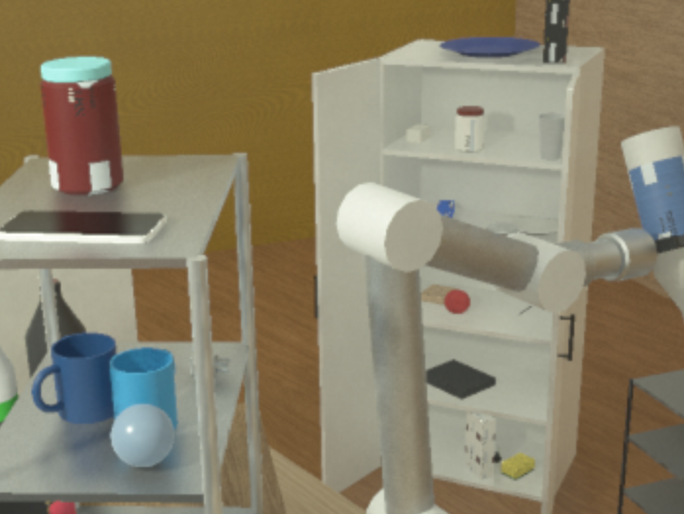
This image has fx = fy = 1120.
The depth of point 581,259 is 1.35 meters.
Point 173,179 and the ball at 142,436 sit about 0.31 meters from each other.
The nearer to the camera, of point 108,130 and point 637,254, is point 108,130.
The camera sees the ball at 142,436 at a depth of 1.14 meters.
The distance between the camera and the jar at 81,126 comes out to 1.21 meters.
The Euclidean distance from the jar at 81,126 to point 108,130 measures 0.03 meters.
